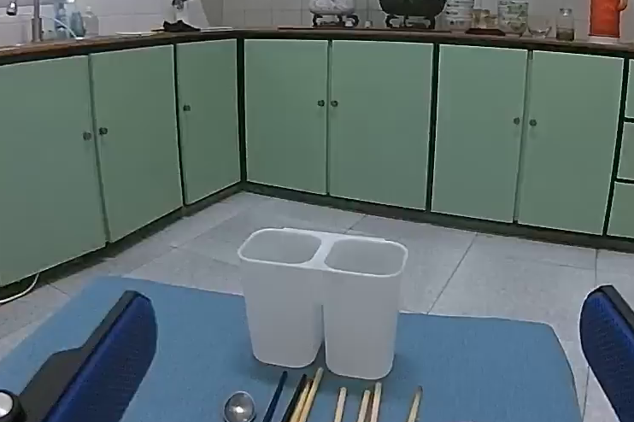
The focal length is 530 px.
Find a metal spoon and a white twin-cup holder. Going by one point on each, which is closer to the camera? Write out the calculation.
Metal spoon: pixel (237, 413), depth ≈ 40.4 cm
White twin-cup holder: pixel (314, 286), depth ≈ 44.8 cm
Depths: 40.4 < 44.8
Closer to the camera: metal spoon
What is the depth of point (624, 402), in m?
0.086
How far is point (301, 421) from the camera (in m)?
0.402
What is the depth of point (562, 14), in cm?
187.2
